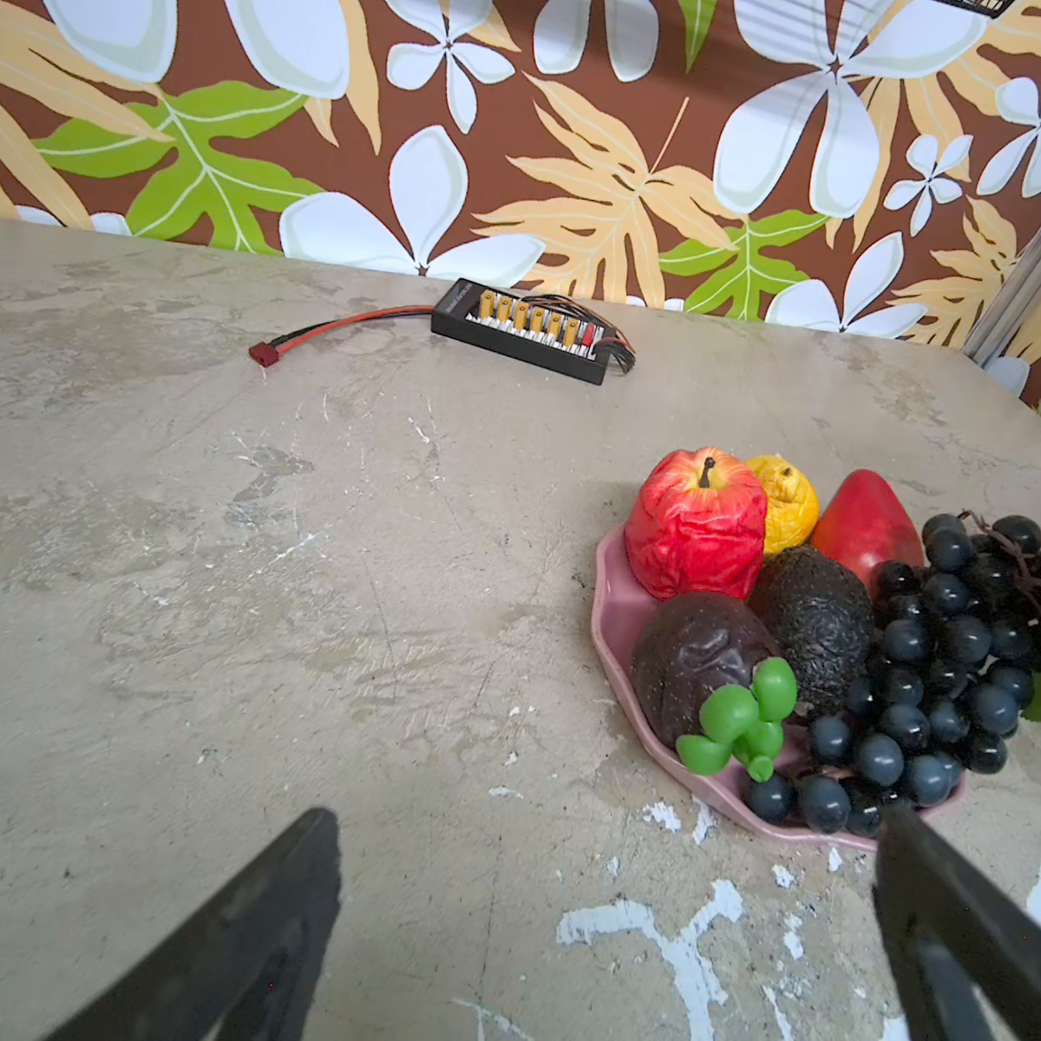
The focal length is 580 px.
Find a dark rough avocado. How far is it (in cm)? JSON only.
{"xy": [811, 601], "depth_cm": 25.6}
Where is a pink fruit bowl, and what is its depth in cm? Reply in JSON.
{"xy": [625, 605], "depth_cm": 29.1}
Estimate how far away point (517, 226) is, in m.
0.550
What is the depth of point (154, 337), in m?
0.363
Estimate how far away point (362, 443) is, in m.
0.345
